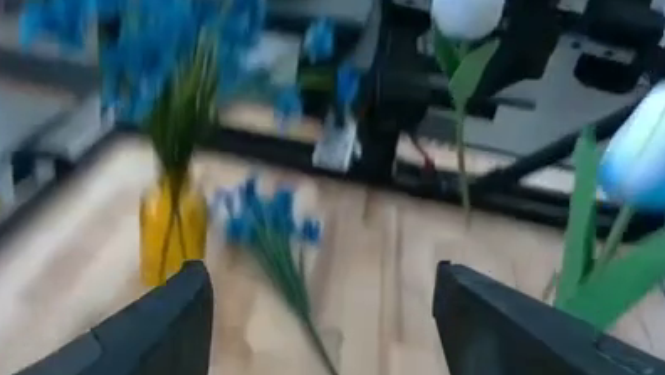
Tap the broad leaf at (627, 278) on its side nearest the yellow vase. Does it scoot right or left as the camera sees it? right
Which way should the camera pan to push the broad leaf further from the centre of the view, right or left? left
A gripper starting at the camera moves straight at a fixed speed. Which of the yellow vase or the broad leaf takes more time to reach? the yellow vase
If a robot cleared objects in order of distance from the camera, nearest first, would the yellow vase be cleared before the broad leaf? no
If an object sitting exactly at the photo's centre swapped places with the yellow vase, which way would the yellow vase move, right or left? right
